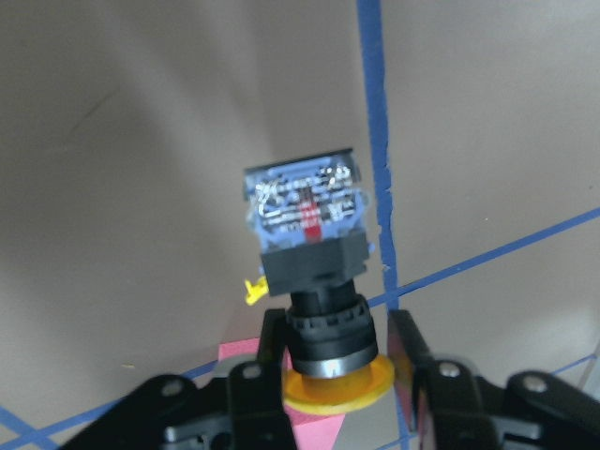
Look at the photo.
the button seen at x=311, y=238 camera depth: 0.128 m
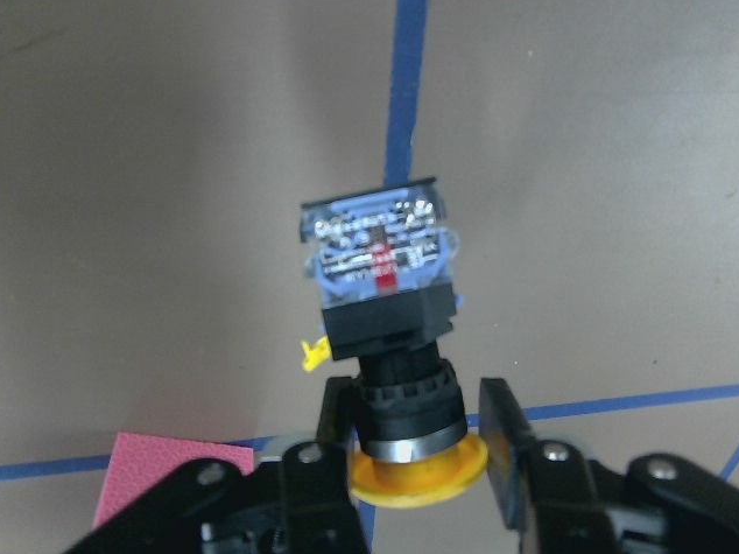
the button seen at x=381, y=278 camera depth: 0.129 m
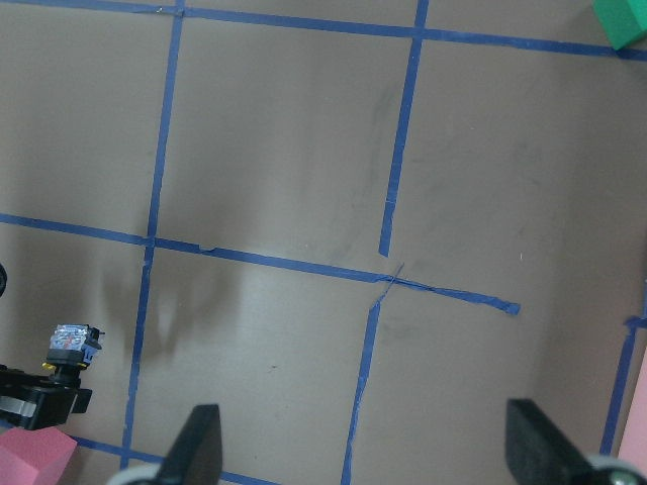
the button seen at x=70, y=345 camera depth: 0.380 m
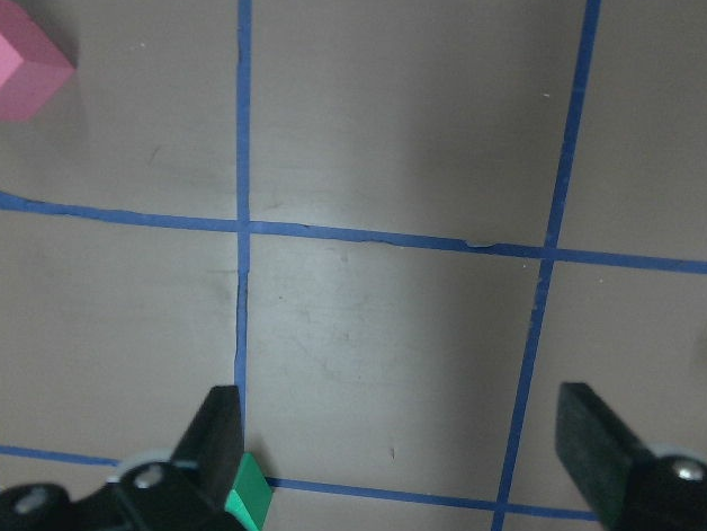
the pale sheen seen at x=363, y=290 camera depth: 0.439 m
